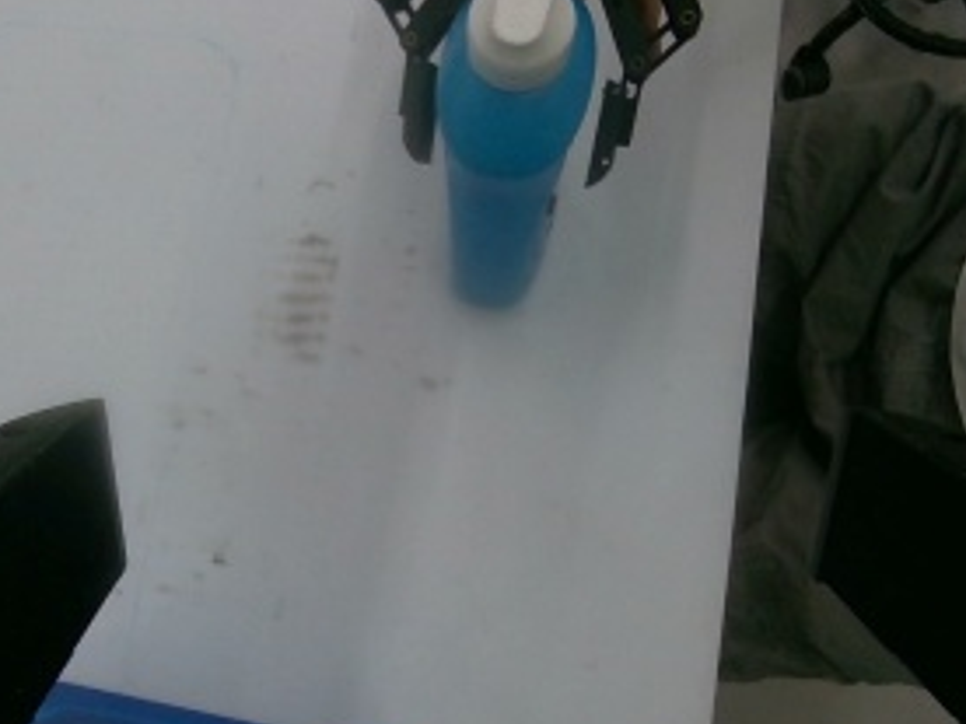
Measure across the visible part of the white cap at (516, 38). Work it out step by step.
Actual size ≈ 3.0 cm
Endpoints: (470, 38), (572, 38)
Size in the image = 572 - 470 = 102 px
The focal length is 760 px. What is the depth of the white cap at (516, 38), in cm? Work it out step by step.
Depth = focal length * actual size / size in the image = 760 * 3.0 / 102 = 22.4 cm
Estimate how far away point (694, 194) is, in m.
0.410
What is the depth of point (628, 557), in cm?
38.4
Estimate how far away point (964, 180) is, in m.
0.479
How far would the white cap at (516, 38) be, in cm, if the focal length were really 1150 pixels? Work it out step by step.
Depth = focal length * actual size / size in the image = 1150 * 3.0 / 102 = 33.8 cm
